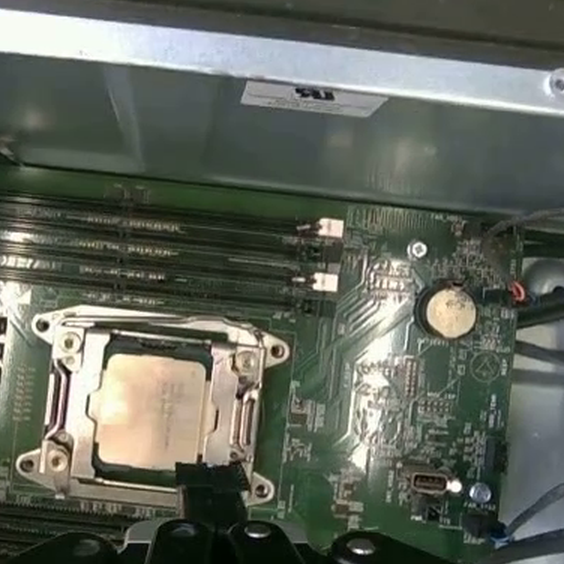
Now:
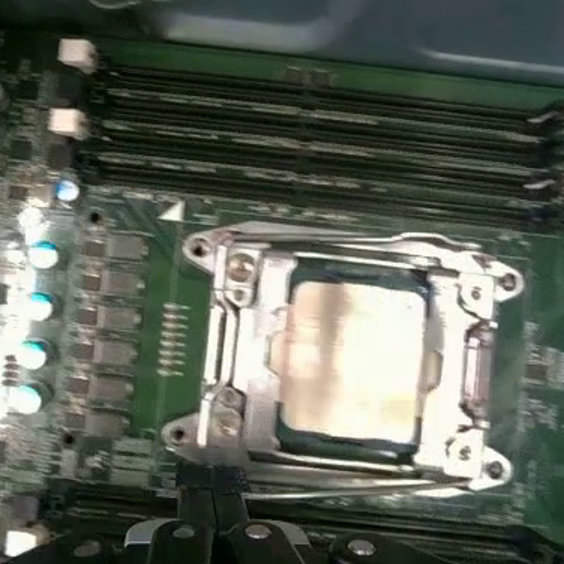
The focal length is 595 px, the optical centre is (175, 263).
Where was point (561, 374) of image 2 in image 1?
[317, 420]
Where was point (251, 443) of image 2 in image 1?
[76, 471]
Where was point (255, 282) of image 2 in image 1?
[81, 353]
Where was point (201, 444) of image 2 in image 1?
[41, 471]
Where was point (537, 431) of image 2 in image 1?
[297, 462]
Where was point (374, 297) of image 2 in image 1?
[169, 364]
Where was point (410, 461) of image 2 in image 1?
hidden
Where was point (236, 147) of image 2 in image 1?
[71, 250]
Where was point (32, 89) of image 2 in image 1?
out of view
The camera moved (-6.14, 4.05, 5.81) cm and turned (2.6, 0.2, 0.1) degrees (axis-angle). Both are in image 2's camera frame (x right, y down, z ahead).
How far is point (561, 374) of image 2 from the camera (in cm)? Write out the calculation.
In image 1: (317, 420)
Lens distortion: too large to triangulate
Estimated depth ≈ 18.0 cm
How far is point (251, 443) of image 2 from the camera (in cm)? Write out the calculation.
In image 1: (76, 471)
Lens distortion: small
With the camera's turn undone = (76, 471) rotated by (-2.6, -0.2, -0.1) degrees = (73, 502)
Disparity in x = 73 - 251 = -178 px
Pixels from centre = 73 - 175 = -102 px
Depth = (focal length · move right - pixels from centre · move ahead) / disparity = (595 · (-6.14) - (-102) · 5.81) / (-178) = (-3653.3 - (-592.62)) / (-178) = -3060.68 / (-178) = 17.2 cm
